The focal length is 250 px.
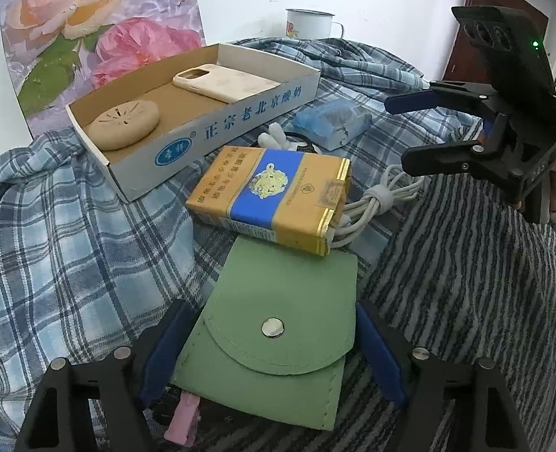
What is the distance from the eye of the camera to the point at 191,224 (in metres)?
0.141

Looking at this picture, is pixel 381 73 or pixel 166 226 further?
pixel 381 73

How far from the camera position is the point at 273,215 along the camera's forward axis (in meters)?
0.123

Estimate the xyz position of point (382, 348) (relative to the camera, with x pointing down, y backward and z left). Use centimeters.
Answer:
(4.3, -7.6, -3.8)

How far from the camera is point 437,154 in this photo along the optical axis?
119mm

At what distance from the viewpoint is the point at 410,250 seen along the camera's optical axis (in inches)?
5.46

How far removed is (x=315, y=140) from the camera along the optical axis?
0.201 m

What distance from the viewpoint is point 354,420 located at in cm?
7.6

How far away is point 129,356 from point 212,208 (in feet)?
0.296

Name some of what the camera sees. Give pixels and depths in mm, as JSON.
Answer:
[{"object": "green snap pouch", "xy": [275, 339], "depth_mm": 96}]

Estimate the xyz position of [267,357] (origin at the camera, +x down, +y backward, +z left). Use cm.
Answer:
(5.3, -9.0, 0.4)

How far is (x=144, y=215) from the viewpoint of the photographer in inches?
6.19

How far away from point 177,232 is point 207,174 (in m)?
0.040

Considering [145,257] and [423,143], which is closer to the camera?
[145,257]

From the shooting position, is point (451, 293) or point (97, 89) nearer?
point (451, 293)

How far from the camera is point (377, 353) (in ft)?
0.260

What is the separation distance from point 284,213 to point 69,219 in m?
0.173

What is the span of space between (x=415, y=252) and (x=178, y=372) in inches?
5.71
